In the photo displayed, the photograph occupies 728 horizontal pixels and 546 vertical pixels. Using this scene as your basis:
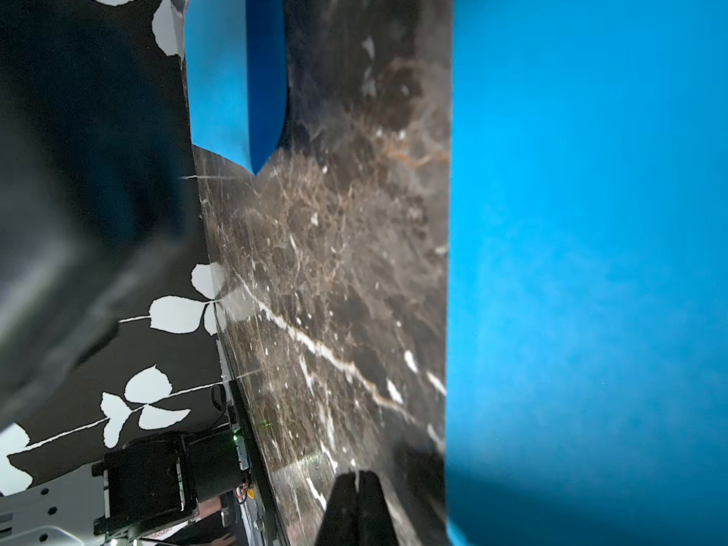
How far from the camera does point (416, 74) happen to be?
6.2cm

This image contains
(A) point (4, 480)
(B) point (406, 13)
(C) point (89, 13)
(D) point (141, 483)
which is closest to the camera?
(B) point (406, 13)

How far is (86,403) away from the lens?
569 millimetres

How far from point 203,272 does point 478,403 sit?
62.6 cm

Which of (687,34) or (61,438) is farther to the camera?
(61,438)

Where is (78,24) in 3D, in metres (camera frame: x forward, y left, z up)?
(0.437, 0.363, 0.294)

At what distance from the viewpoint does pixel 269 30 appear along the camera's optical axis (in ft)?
0.37

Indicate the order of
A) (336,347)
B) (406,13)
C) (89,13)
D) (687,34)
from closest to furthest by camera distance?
(687,34), (406,13), (336,347), (89,13)

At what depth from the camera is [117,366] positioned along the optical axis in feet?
1.89

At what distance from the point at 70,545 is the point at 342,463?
0.32 metres

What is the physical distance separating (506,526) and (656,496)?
30 mm

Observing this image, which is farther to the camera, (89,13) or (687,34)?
(89,13)

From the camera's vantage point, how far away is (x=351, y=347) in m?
0.11

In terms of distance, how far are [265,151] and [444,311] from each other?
89 millimetres

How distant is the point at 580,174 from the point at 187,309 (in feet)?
2.20

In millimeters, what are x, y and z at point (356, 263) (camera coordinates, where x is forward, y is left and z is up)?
(95, 2, 2)

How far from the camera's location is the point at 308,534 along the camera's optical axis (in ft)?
0.70

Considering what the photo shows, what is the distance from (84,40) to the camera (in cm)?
44.3

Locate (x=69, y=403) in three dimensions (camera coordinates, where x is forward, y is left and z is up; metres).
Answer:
(0.557, 0.495, -0.204)

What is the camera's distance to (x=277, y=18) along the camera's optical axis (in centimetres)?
11.2

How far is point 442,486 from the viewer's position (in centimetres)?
7.6

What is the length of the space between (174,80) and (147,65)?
35 mm

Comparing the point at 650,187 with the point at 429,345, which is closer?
the point at 650,187
